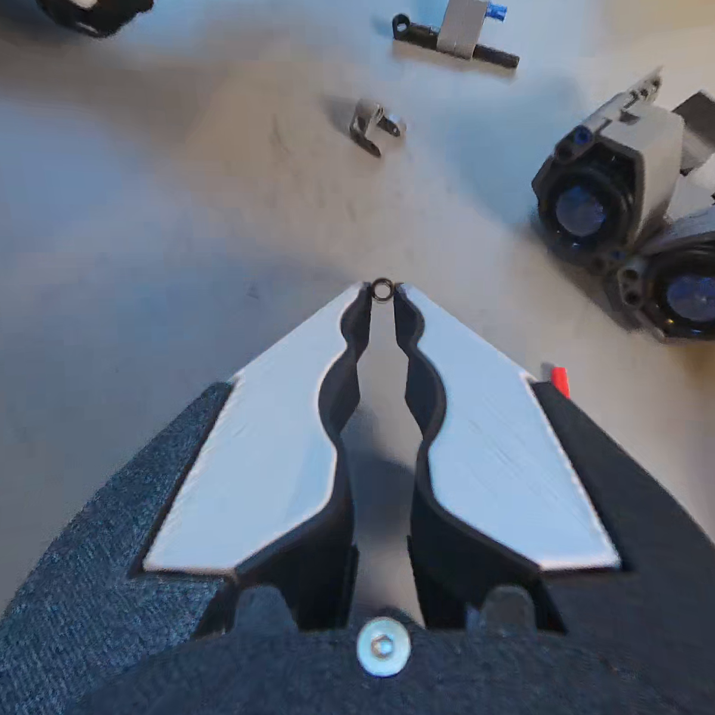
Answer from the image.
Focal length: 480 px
From the viewpoint of this photo, the point at column 54, row 319 is 17 centimeters away.
The direct distance between the grey table located at column 66, row 259 and the small grey connector located at column 372, row 129 works out to 12 centimeters.
Seen from the camera, the black axle located at column 498, row 58 lies at a depth of 19 centimeters.
The z-distance from the camera to the grey table located at column 66, row 259 is 18 centimeters.
In the comparison between the small grey connector located at column 372, row 129 and the point at column 300, row 556, the closer to the camera is the point at column 300, row 556.
Looking at the point at column 526, row 463 and the point at column 659, row 136, the one further back is the point at column 659, row 136.
The Euclidean distance from the point at column 297, row 553 to the black axle located at column 498, row 58 measures 20 centimeters.
The depth at the point at column 135, row 350 is 17 centimeters.
